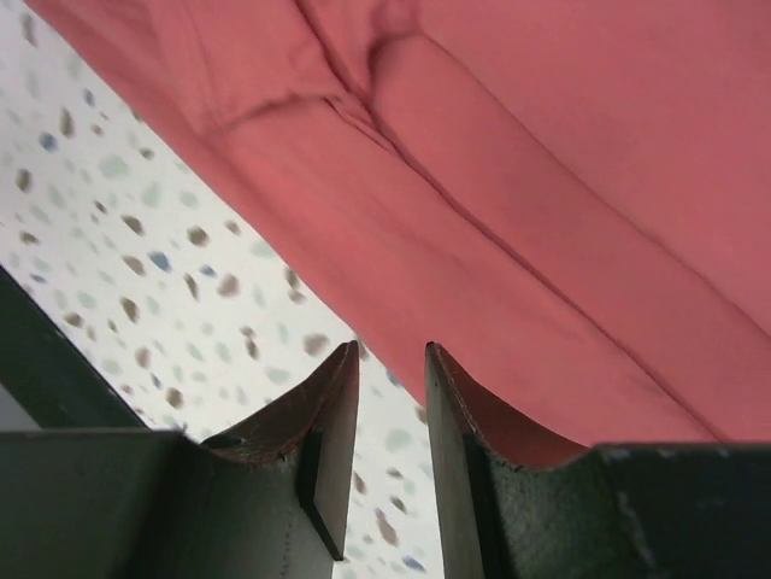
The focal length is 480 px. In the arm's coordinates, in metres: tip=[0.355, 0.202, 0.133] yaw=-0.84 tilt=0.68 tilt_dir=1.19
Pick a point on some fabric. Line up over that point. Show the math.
Fabric: pixel (531, 180)
Spot straight below the gripper: (467, 271)
Error right in the picture ≈ 0.031 m
Error up in the picture ≈ 0.049 m
Picture right, in the arm's axes = (cos(yaw), sin(yaw)) = (cos(-0.84), sin(-0.84)) = (0.667, -0.745)
Picture up, in the arm's axes = (-sin(yaw), cos(yaw)) = (0.745, 0.667)
Move = error right × picture right + error up × picture up = 0.031 × (0.667, -0.745) + 0.049 × (0.745, 0.667) = (0.057, 0.010) m
New position = tip + move = (0.355, 0.202) + (0.057, 0.010) = (0.412, 0.212) m
Distance to move = √(0.057² + 0.010²) = 0.058 m
Lined up to begin with (within 0.02 m)? 0.058 ≥ 0.02, so no
